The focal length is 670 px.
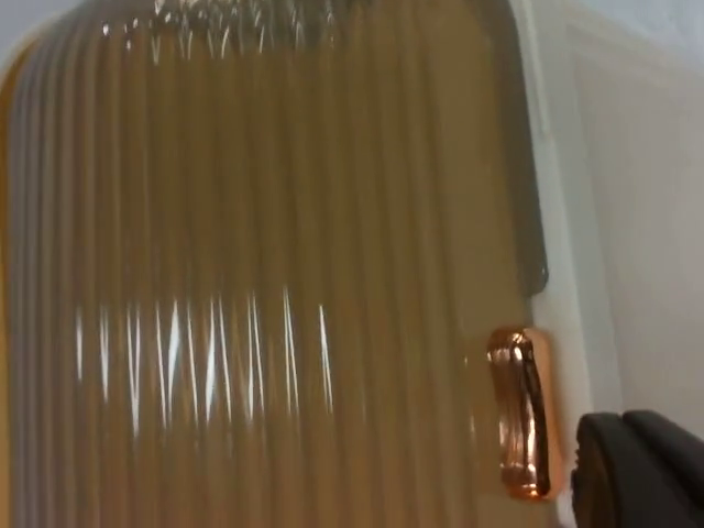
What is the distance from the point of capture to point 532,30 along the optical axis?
0.713 feet

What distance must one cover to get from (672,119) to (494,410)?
0.172 m

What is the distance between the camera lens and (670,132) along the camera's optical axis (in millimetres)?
278

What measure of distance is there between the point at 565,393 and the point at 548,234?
45 millimetres

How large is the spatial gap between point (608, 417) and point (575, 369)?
76 mm

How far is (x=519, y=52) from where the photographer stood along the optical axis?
20.6cm

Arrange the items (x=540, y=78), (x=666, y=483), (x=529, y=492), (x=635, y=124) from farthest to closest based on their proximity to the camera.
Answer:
(x=635, y=124) > (x=540, y=78) > (x=529, y=492) > (x=666, y=483)

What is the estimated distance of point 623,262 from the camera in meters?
0.233

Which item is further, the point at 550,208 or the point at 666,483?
the point at 550,208

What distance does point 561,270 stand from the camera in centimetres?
19.4

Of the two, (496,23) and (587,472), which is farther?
(496,23)

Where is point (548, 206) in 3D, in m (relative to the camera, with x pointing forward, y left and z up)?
(0.197, -0.056, 0.020)

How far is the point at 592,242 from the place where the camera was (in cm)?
22.1

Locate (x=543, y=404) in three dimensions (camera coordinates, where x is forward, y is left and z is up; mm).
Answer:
(176, -49, -33)

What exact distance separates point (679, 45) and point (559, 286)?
0.506ft

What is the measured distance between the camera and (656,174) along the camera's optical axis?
262 mm

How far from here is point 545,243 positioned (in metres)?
0.192
